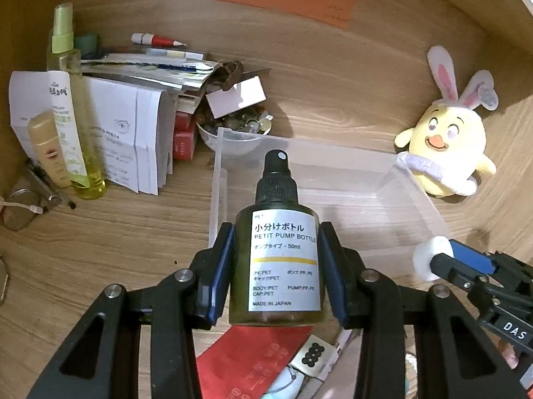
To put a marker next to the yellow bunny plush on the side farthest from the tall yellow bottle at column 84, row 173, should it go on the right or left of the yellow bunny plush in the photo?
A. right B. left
A
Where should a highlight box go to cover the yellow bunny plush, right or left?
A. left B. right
B
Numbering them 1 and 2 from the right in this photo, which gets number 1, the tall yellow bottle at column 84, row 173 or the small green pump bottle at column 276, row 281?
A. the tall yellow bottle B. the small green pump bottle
B
